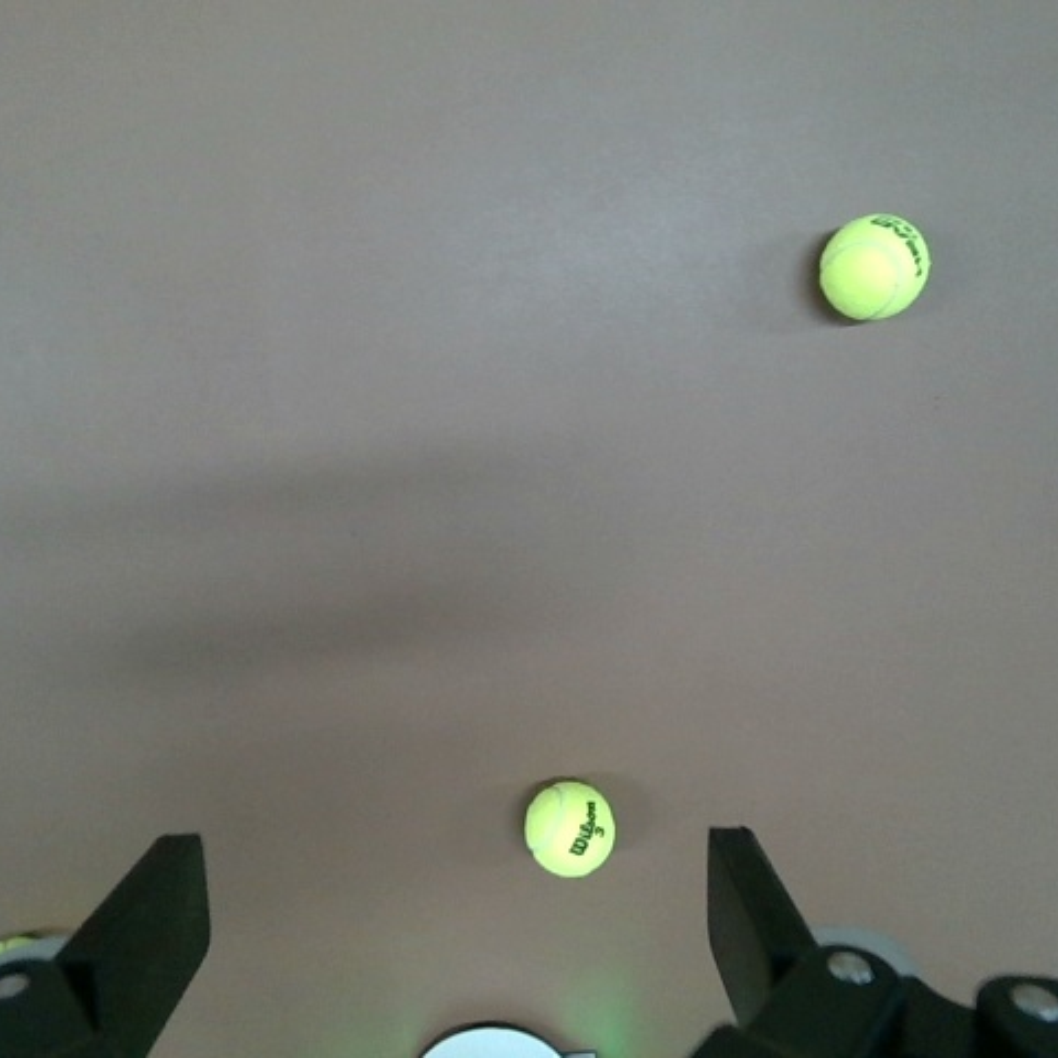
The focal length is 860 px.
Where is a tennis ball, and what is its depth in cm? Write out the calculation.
Pixel: (873, 270)
Edges: (821, 266), (929, 266)
Apparent size = 929 - 821 = 108 px
Real size ≈ 6.4 cm
Depth = focal length · real size / apparent size = 860 · 6.4 / 108 = 51.0 cm
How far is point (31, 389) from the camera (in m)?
0.598
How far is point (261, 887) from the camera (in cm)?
69.1
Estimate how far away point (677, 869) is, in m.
0.691
